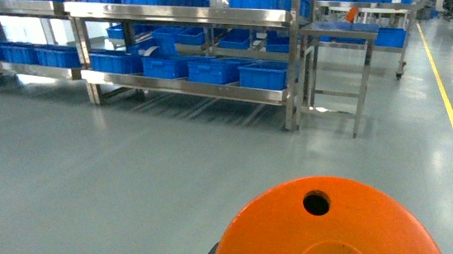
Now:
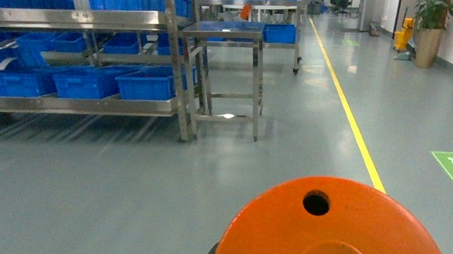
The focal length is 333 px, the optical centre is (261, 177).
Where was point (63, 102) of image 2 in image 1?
[192, 85]
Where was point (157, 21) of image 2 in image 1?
[283, 19]
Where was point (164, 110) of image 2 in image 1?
[275, 99]
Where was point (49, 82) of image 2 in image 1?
[183, 67]
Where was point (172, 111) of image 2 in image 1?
[282, 101]
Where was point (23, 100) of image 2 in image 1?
[162, 81]
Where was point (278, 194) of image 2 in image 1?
on the gripper
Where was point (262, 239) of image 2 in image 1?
moved
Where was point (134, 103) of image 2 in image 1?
[250, 91]
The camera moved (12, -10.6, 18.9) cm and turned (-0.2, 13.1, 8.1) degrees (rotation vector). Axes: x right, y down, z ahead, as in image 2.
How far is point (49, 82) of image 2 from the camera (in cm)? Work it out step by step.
Match in image 1: (183, 67)
Lens distortion: small
Corrected for the turn = (183, 67) rotated by (0.2, -13.1, -8.1) degrees = (80, 74)
Parallax in x = 80 - 49 = 31 px
Pixels from centre = 80 - 261 = -181 px
Depth = (focal length × move right - pixels from centre × move ahead) / parallax = (333 × 12 - (-181) × 18.9) / 31 = (3996 - (-3420.9)) / 31 = 7416.9 / 31 = 239.3 cm
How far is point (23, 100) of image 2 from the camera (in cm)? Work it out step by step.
Match in image 1: (162, 81)
Lens distortion: small
Corrected for the turn = (162, 81) rotated by (0.2, -13.1, -8.1) degrees = (57, 92)
Parallax in x = 57 - 23 = 34 px
Pixels from centre = 57 - 261 = -204 px
Depth = (focal length × move right - pixels from centre × move ahead) / parallax = (333 × 12 - (-204) × 18.9) / 34 = (3996 - (-3855.6)) / 34 = 7851.6 / 34 = 230.9 cm
